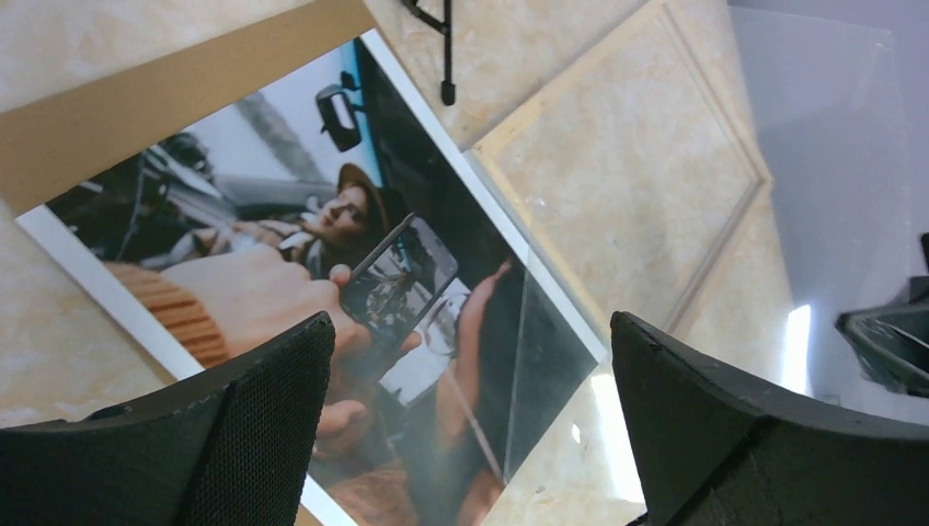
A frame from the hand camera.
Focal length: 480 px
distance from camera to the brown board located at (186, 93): 34 cm
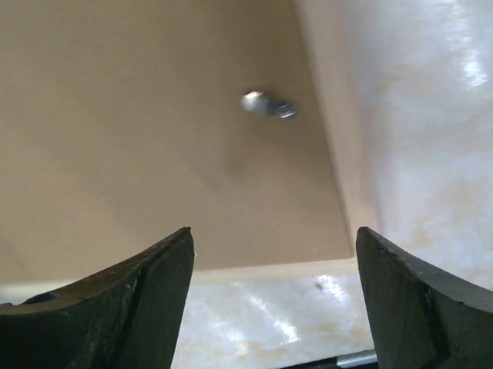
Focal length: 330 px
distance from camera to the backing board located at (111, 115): 16 cm
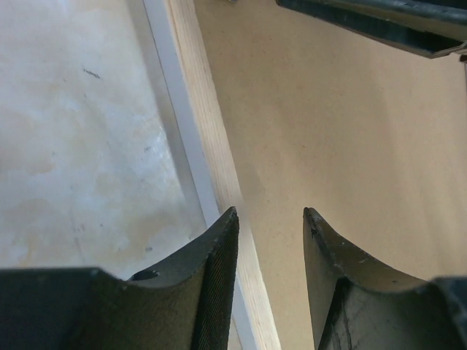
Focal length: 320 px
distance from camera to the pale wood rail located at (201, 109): 15 cm
